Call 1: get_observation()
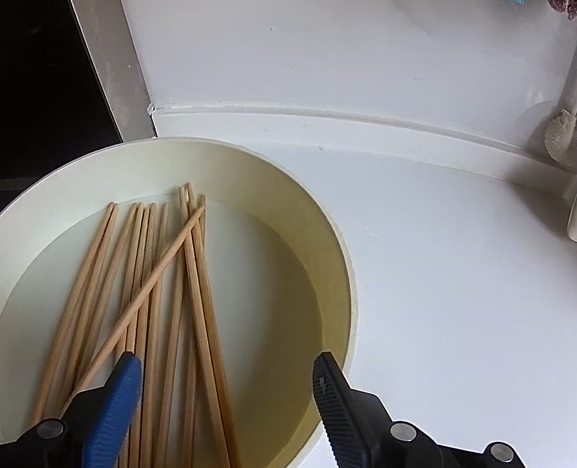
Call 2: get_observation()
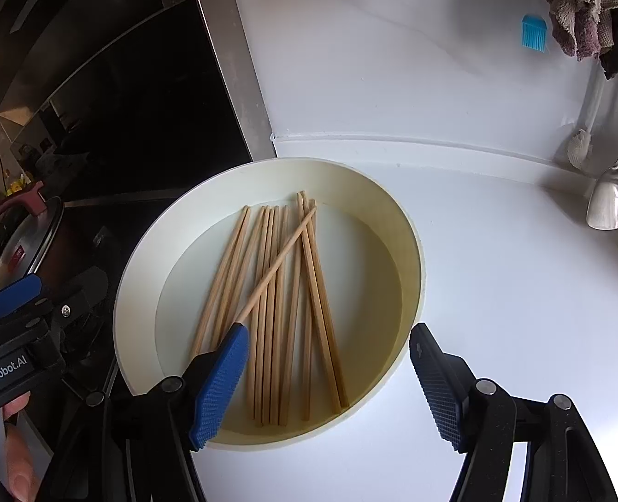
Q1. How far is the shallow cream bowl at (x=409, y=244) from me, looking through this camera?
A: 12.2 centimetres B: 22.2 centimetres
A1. B

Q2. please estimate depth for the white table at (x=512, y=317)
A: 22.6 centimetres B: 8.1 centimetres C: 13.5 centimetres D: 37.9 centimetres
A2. A

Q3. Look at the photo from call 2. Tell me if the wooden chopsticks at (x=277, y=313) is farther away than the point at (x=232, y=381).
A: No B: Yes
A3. B

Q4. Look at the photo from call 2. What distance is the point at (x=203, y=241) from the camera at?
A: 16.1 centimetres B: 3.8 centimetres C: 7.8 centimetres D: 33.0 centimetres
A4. D

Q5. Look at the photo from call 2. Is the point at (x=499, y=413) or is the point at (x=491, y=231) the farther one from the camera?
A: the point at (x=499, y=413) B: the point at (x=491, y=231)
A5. B

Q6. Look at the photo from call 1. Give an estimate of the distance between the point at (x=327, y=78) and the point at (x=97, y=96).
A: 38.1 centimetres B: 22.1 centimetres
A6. B

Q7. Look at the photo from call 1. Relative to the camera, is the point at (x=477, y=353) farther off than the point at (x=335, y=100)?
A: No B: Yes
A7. A

